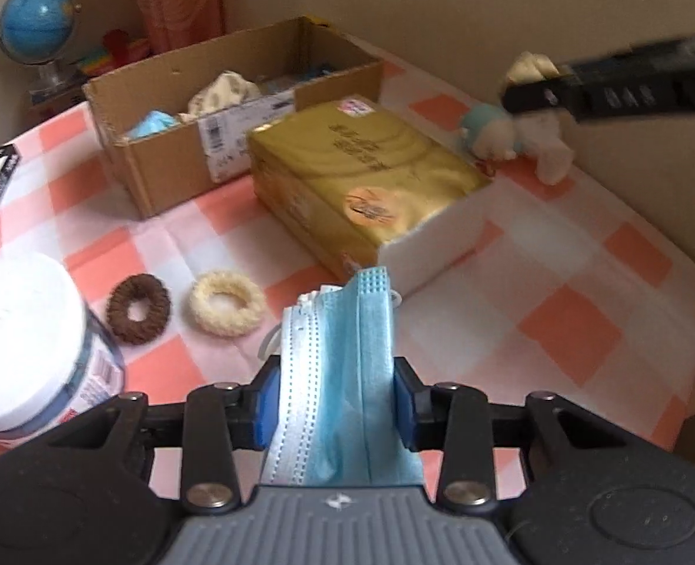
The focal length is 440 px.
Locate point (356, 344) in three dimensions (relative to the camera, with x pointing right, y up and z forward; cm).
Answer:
(0.3, -1.9, 13.6)

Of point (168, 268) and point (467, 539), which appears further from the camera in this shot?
point (168, 268)

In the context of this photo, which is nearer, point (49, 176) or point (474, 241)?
point (474, 241)

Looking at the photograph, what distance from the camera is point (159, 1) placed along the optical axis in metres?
0.685

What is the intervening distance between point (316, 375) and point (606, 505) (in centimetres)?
9.5

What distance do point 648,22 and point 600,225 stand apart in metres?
0.174

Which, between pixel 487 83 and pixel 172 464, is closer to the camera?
pixel 172 464

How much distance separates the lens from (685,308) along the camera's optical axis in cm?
26.0

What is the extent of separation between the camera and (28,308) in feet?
0.558

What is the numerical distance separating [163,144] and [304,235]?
0.112 m

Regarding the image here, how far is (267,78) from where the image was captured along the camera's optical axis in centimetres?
41.4

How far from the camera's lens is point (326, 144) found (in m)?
0.258

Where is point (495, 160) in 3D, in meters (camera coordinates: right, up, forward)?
(0.123, 0.101, 0.340)

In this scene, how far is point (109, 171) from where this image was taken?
1.098 ft

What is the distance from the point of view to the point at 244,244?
0.288m

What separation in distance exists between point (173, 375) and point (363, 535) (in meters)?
0.202

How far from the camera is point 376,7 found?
46.6 cm

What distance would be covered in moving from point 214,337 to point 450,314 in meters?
0.140

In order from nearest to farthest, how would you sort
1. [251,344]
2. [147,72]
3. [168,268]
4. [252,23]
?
[251,344], [168,268], [147,72], [252,23]

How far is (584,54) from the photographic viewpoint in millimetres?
301

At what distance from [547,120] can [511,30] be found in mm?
98

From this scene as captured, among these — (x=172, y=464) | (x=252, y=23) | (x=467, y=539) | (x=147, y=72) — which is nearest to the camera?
(x=467, y=539)

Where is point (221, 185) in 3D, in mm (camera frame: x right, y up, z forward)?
(-97, 74, 323)
